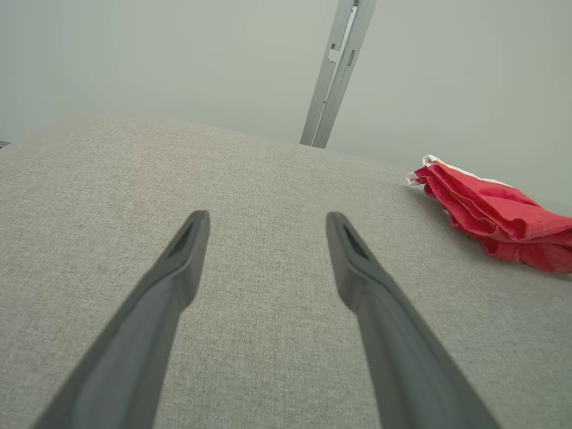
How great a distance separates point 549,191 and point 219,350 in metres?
1.082

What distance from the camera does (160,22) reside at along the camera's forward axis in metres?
0.621

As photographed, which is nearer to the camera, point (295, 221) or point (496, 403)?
point (496, 403)

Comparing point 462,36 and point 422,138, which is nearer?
point 462,36

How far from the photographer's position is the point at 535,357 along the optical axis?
240mm

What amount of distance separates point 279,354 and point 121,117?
423 millimetres

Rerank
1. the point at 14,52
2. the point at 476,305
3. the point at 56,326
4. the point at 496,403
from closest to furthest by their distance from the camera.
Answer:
the point at 56,326 → the point at 496,403 → the point at 476,305 → the point at 14,52

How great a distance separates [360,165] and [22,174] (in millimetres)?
429

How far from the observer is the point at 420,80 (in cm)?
71.0

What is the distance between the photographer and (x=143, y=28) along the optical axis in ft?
2.057

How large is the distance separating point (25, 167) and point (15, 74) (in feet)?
2.217

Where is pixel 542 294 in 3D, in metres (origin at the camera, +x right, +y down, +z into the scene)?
(0.249, 0.077, 0.299)

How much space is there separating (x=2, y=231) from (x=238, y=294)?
194mm

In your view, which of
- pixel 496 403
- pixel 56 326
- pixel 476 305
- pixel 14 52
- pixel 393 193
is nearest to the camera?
pixel 56 326

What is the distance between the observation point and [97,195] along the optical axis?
10.10 inches

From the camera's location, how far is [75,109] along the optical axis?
0.730m

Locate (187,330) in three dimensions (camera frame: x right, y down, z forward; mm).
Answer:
(-63, 76, 186)

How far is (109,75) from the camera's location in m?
0.684

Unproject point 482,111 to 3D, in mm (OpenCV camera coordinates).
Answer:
(493, -259, 754)

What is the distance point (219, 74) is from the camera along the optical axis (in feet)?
2.269

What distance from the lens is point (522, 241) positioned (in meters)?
0.292

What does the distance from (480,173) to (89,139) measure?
94.0 centimetres

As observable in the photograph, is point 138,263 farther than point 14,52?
No
